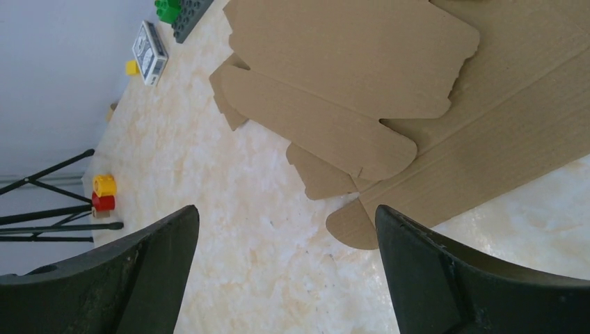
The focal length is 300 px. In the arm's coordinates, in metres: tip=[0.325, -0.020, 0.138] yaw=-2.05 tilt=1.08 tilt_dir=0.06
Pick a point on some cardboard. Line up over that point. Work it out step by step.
Cardboard: at (339, 135)
Where the gripper would land: (395, 194)
Offset right in the image ~ -0.048 m
Offset up in the image ~ 0.049 m
Image right, in the arm's axes = (cos(yaw), sin(yaw)) = (cos(-2.05), sin(-2.05)) = (-0.461, -0.887)
Image up, in the arm's axes = (-sin(yaw), cos(yaw)) = (0.887, -0.461)
Move = offset right * image right + offset up * image up = -0.048 * (-0.461, -0.887) + 0.049 * (0.887, -0.461) = (0.066, 0.020) m
Goal = tip + move = (0.325, -0.020) + (0.066, 0.020) = (0.391, 0.000) m
Length of the move = sqrt(0.066**2 + 0.020**2) = 0.069 m
Lined up before moving (within 0.02 m)? 0.069 >= 0.02, so no
